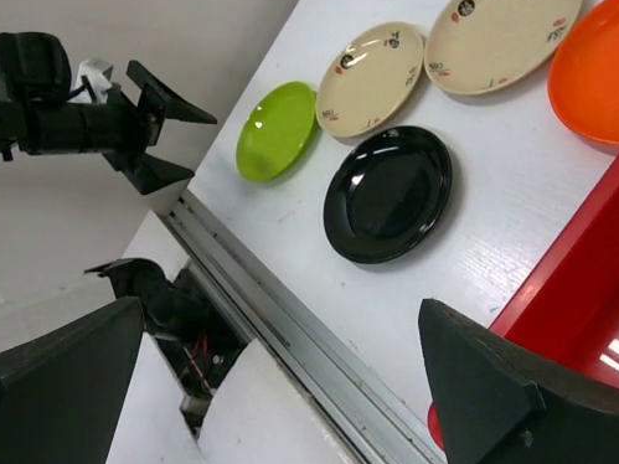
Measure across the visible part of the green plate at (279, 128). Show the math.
True span ≈ 14.9 cm
Edge pixels: (243, 177), (309, 88)
Apparent span = sqrt((309 - 243)^2 + (177 - 88)^2) = 111 px
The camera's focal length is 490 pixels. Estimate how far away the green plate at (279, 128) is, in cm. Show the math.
Distance = focal length * true span / apparent span = 490 * 14.9 / 111 = 65.8 cm
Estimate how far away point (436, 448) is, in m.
0.38
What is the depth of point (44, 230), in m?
0.78
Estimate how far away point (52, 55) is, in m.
0.50
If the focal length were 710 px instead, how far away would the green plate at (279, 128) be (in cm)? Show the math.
Distance = focal length * true span / apparent span = 710 * 14.9 / 111 = 95.3 cm
